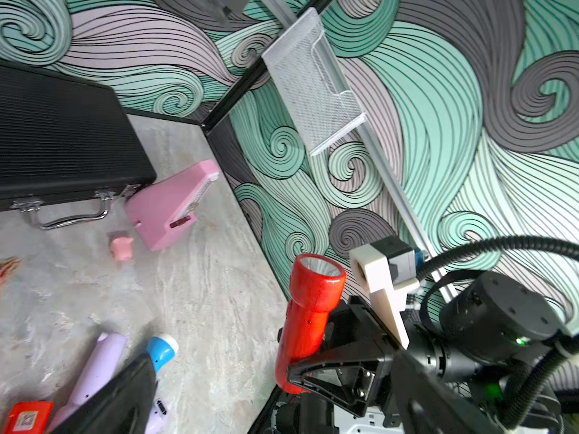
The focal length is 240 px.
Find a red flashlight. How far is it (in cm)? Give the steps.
Location: (317, 281)
Edge pixels: (288, 392), (323, 256)
Span in the image = √((323 − 288)² + (392 − 256)²) = 140 px
True span ≈ 12.3 cm
Depth = focal length × true span / span in the image = 240 × 12.3 / 140 = 21.1 cm
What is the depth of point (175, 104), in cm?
70.0
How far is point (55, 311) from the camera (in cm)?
34.2
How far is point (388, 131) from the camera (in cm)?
60.2
